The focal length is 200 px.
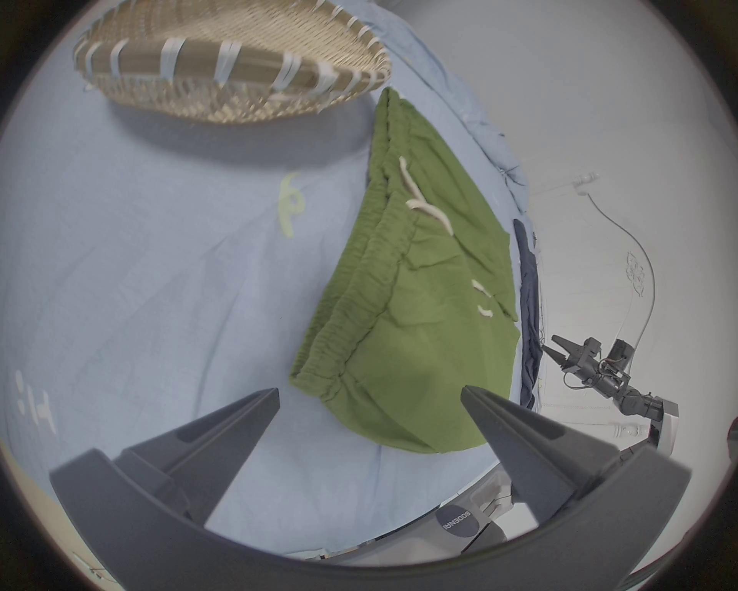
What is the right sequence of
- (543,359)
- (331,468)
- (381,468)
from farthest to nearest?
(543,359), (381,468), (331,468)

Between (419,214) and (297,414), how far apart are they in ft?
0.584

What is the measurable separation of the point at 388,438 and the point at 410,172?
241 mm

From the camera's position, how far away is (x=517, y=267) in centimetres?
55.6

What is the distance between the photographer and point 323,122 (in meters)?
0.152

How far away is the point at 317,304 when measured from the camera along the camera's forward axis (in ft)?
0.440

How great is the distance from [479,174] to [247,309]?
0.602 m

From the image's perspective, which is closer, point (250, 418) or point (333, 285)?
point (250, 418)

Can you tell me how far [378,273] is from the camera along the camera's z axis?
13.2 centimetres

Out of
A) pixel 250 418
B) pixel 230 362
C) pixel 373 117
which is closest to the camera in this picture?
pixel 250 418

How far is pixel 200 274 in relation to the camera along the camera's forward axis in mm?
90

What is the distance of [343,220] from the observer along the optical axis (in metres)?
0.155

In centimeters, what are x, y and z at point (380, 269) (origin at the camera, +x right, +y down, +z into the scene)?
(0.7, -1.7, 13.3)

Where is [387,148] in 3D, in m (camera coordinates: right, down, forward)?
(0.018, -0.148, 0.173)

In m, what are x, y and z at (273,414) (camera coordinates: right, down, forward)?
(-0.048, 0.060, 0.084)

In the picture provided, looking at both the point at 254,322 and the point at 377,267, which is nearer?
the point at 254,322

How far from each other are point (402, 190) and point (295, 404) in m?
0.187

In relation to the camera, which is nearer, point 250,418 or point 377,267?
point 250,418

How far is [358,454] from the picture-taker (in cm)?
13.4

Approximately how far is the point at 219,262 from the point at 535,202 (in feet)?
5.298

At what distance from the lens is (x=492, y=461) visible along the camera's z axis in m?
0.342

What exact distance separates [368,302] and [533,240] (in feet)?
4.141

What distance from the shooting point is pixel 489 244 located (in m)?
0.268
